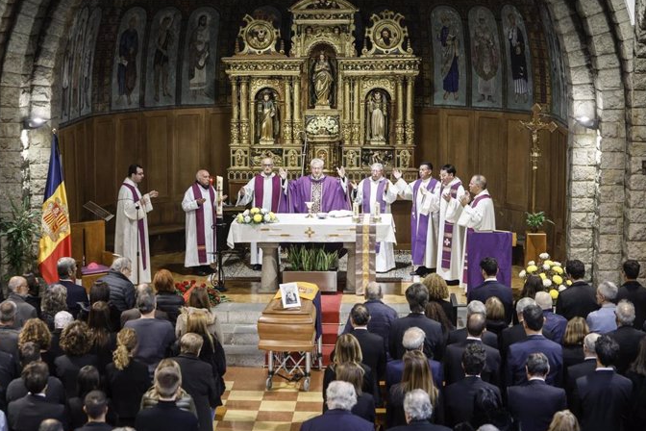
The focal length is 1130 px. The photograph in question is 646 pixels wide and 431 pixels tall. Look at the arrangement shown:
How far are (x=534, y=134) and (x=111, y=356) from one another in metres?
8.55

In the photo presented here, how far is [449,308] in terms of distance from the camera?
11783 millimetres

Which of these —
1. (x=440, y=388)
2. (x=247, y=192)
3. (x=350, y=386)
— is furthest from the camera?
(x=247, y=192)

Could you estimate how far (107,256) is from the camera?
1703 centimetres

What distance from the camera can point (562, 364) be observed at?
33.2 feet

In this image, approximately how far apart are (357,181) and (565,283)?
6346mm

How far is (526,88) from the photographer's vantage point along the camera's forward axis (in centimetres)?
1926

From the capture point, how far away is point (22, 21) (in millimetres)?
15636

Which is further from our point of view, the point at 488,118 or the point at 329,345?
the point at 488,118

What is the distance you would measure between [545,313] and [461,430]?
127 inches

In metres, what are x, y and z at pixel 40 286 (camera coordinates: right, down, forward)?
(-3.83, 0.96, 15.36)

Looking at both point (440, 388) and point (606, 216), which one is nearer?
point (440, 388)

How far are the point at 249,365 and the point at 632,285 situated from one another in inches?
193

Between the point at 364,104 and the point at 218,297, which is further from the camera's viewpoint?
the point at 364,104

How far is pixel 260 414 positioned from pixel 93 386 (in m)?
3.84

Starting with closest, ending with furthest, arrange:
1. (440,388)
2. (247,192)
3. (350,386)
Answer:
1. (350,386)
2. (440,388)
3. (247,192)

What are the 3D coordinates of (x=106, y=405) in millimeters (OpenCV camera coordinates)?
(-1612, 1412, 8418)

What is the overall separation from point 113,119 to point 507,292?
10.1m

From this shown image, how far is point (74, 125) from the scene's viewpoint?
1839 centimetres

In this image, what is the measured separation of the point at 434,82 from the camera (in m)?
20.8

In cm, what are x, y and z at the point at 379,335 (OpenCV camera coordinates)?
(54, 116, 1094)

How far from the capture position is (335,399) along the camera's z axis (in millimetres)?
8312

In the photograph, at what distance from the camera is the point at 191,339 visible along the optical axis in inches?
385
